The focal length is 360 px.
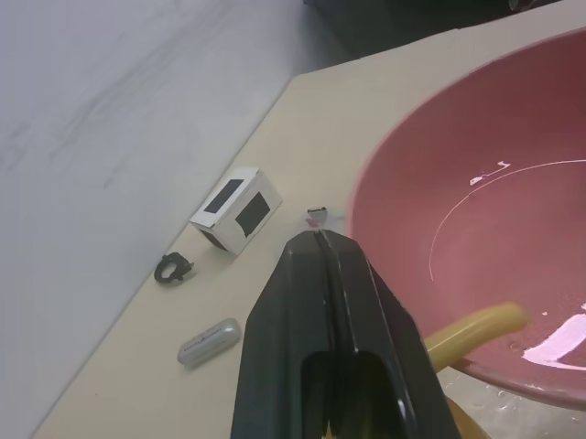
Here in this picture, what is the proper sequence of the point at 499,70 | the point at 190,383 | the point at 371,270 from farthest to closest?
the point at 190,383 → the point at 499,70 → the point at 371,270

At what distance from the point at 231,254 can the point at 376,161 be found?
0.367 meters

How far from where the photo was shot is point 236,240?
1.635 ft

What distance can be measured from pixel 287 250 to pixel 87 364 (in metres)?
0.568

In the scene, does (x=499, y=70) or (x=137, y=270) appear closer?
(x=499, y=70)

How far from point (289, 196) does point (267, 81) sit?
403 millimetres

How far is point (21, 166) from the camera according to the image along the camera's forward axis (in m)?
0.506

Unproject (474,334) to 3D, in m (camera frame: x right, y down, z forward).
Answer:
(0.043, 0.027, 0.085)

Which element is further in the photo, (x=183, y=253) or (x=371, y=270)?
(x=183, y=253)

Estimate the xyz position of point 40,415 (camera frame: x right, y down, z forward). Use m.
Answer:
(-0.381, 0.296, 0.539)

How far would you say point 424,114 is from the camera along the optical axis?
0.618ft

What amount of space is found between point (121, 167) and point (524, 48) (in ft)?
1.925

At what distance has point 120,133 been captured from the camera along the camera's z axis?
1.962 ft

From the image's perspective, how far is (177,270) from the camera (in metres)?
0.539

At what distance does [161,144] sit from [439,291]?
60.0cm

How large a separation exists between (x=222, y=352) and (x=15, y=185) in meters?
0.388

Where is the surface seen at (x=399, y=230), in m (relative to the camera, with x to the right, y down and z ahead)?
(0.053, 0.005, 0.180)

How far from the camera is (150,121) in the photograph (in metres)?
0.634

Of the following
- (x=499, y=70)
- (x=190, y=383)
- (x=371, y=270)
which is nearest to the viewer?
(x=371, y=270)

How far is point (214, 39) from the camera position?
2.353 ft

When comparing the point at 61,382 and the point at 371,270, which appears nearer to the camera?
the point at 371,270

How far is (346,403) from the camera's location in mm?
62

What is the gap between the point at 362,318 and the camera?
62 millimetres
